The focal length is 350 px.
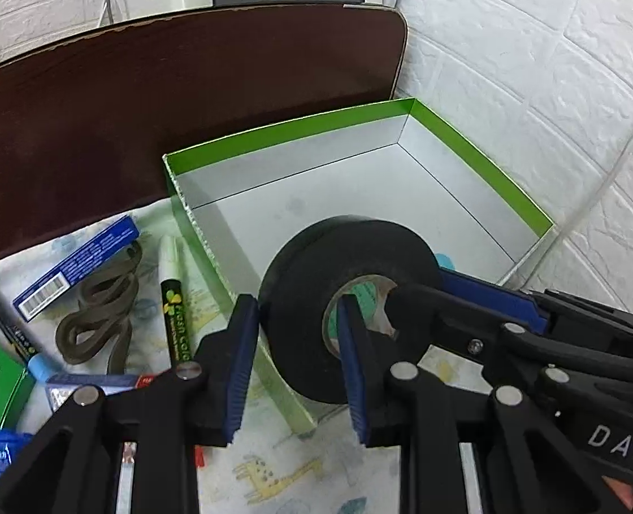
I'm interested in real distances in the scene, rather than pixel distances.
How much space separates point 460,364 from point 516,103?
0.771 feet

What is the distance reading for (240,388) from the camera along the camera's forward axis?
8.5cm

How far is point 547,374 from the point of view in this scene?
0.070 metres

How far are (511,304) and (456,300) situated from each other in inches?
1.48

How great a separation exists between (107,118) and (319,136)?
19.2 cm

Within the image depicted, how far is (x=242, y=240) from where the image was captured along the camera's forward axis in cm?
28.3

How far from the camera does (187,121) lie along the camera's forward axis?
0.756 feet

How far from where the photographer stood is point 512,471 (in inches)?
1.93

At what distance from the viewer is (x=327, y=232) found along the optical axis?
123mm

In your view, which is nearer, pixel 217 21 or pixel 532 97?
pixel 217 21

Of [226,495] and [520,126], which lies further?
[520,126]

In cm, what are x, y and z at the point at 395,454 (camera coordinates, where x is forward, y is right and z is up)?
(20.6, 5.4, -13.7)

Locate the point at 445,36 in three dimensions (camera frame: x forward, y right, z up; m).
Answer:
(0.279, 0.134, 0.217)

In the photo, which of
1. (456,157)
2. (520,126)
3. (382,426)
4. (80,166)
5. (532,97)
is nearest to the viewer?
(382,426)

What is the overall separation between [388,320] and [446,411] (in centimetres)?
5.9

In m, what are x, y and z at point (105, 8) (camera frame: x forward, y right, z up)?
(0.440, -0.406, 0.463)

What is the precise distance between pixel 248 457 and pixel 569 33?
395 mm

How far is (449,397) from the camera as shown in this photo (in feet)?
0.236

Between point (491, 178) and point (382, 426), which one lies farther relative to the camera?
point (491, 178)

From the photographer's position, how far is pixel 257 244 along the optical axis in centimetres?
28.4

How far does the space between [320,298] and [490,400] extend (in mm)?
69

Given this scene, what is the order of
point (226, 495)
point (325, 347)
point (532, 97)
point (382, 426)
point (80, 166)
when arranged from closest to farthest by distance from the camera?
1. point (382, 426)
2. point (325, 347)
3. point (226, 495)
4. point (80, 166)
5. point (532, 97)

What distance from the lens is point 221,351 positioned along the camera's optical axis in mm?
90
